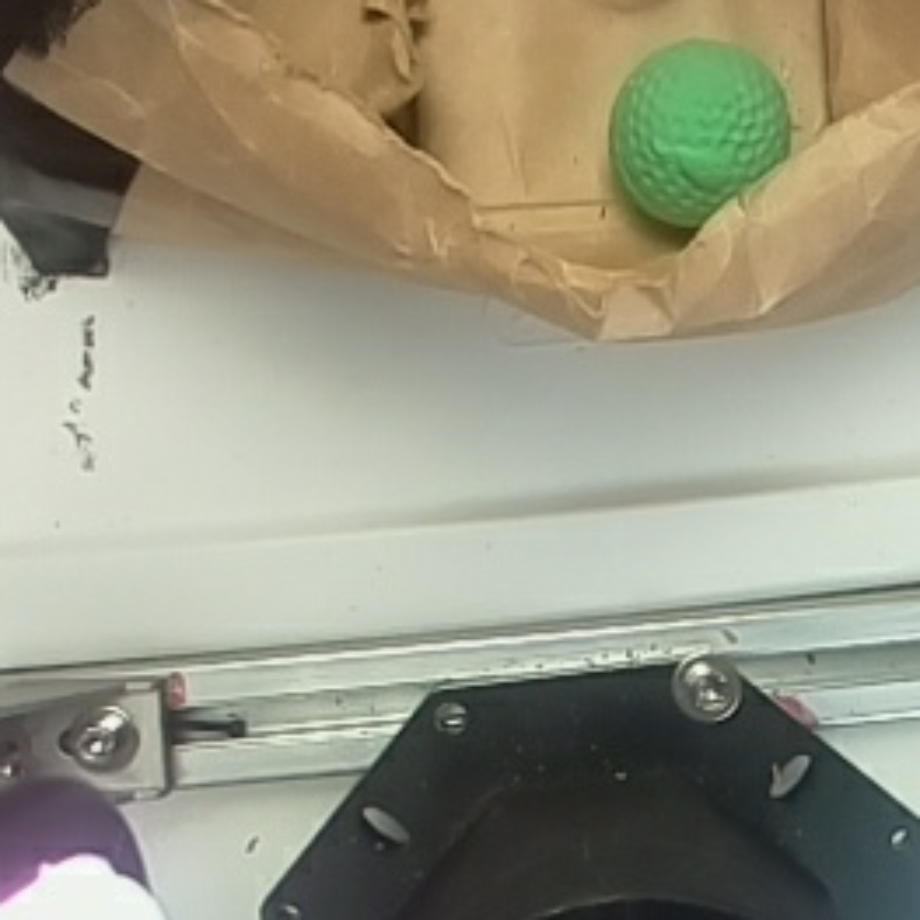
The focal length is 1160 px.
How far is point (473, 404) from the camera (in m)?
0.29
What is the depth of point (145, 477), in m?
0.29
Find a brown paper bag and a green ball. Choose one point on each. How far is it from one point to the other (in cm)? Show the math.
Brown paper bag: at (407, 61), depth ≈ 27.1 cm
Green ball: at (704, 127), depth ≈ 25.2 cm
Offset in the image plane ≈ 7.0 cm
Depth offset = 27.1 - 25.2 = 1.9 cm
Distance = sqrt(offset in the image plane^2 + depth offset^2) = sqrt(7.0^2 + 1.9^2) = 7.3 cm
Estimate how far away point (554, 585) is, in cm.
28.7
